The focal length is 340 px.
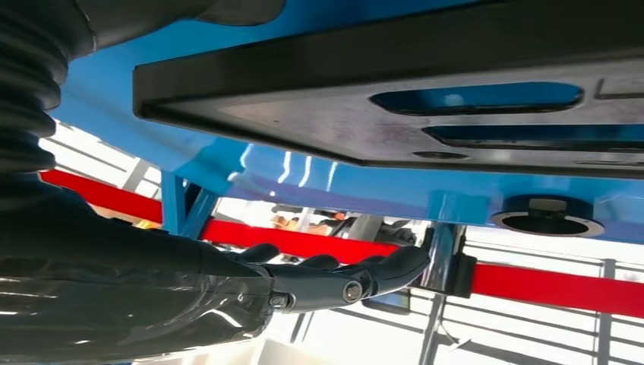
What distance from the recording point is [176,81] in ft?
0.39

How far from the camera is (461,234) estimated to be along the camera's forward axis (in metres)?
0.51

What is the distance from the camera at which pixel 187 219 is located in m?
0.59

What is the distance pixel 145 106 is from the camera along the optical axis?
12.7 centimetres

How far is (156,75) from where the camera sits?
0.402ft

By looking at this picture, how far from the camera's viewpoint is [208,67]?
11.3 cm

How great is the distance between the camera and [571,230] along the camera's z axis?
30.4 cm

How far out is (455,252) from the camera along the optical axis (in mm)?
502

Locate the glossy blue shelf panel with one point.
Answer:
(304, 183)
